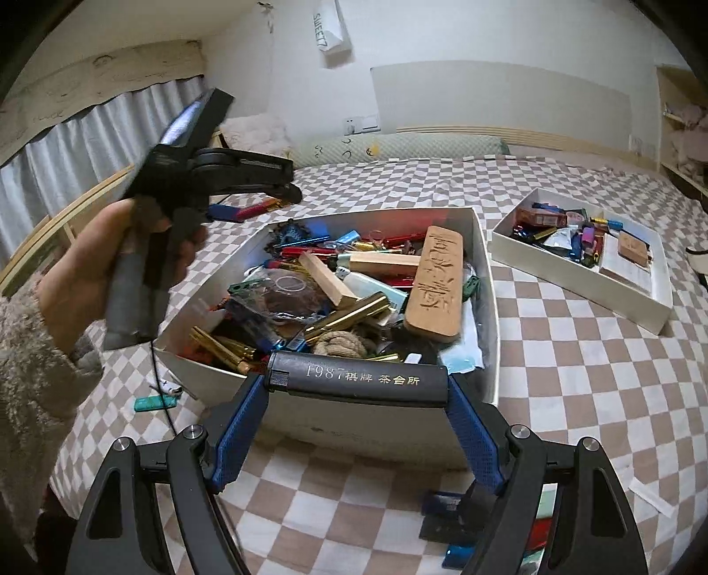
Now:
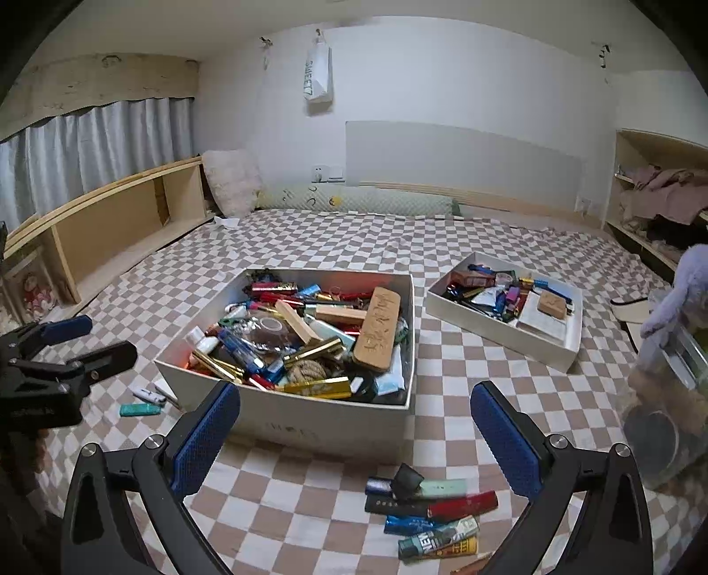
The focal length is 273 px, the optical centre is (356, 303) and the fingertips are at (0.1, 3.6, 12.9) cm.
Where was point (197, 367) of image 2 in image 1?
[201, 349]
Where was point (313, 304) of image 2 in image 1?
[348, 253]
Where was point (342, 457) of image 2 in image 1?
[393, 462]
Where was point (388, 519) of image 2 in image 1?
[450, 550]
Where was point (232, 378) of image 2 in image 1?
[238, 361]
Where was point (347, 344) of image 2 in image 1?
[395, 303]
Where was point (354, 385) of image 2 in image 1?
[408, 364]
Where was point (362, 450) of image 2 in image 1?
[421, 453]
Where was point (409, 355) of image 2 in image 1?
[484, 313]
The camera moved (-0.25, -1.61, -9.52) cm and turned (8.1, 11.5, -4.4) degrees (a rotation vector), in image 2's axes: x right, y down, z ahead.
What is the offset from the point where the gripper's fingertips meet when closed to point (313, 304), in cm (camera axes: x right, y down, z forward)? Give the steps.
Same point in image 1: (348, 253)
Lens distortion: small
Without the rotation = (348, 253) rotated by (-8.1, -11.5, 4.4) degrees = (295, 289)
Shift in x = 295 - 313 = -18 px
Pixels from centre = 295 - 356 = -61 px
Depth = (focal length · move right - pixels from centre · move ahead) / shift = (273 · (-0.25) - (-61) · (-9.52)) / (-18) = (-68.25 - 580.72) / (-18) = -648.97 / (-18) = 36.1 cm
Right of the camera = (x - centre x) · depth / focal length = (313 - 356) · 36.1 / 273 = -5.7 cm
Down from the camera = (y - centre y) · depth / focal length = (304 - 303) · 36.1 / 273 = 0.1 cm
From the fingertips = (right, down, depth) - fingertips = (-5.7, 0.1, 36.1) - (0.1, 3.6, 12.9) = (-5.8, -3.5, 23.2) cm
Would the fingertips close on that exact spot? no
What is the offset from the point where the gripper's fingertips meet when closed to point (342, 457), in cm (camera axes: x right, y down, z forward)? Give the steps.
Same point in image 1: (393, 462)
Lens distortion: significant, but it mostly cancels in the depth
Without the rotation = (393, 462) rotated by (-8.1, -11.5, 4.4) degrees = (324, 519)
Shift in y = 519 - 457 = 62 px
Pixels from centre = 519 - 303 = 216 px
Depth = (focal length · move down - pixels from centre · move ahead) / shift = (273 · (-1.61) - 216 · (-9.52)) / 62 = (-439.53 - (-2056.32)) / 62 = 1616.79 / 62 = 26.1 cm
Right of the camera ≈ -1.5 cm
Down from the camera ≈ 16.7 cm
From the fingertips = (right, down, depth) - fingertips = (-1.5, 16.7, 26.1) - (0.1, 3.6, 12.9) = (-1.6, 13.1, 13.2) cm
Would the fingertips close on that exact spot? no
